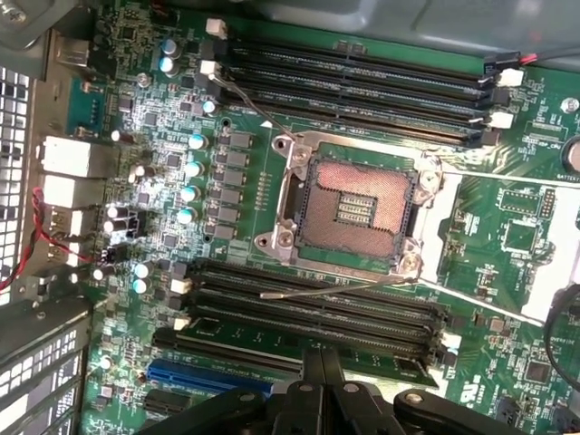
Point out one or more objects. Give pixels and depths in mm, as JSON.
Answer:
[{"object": "motherboard", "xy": [246, 173], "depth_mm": 201}]

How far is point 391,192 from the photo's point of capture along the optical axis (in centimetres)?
19.7

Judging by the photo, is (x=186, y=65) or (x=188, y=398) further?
(x=188, y=398)

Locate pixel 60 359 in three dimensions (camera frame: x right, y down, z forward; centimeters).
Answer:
(-12.7, 7.6, 19.6)

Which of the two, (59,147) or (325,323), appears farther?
(325,323)

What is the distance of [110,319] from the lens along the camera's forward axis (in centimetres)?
21.8

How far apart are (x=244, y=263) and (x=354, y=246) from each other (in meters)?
0.06

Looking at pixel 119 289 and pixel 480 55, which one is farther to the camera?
pixel 119 289

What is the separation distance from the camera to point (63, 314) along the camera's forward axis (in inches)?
7.86

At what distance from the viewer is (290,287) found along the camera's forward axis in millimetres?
206

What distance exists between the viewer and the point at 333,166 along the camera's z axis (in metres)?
0.20

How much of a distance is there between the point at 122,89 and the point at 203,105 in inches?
2.01

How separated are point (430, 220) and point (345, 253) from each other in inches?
1.92

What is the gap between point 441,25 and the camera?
167 mm

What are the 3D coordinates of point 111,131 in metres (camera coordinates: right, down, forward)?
(-0.102, -0.052, 0.205)

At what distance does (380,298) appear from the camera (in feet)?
0.67

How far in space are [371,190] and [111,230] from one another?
14.7 cm

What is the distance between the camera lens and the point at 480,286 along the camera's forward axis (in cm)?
20.1
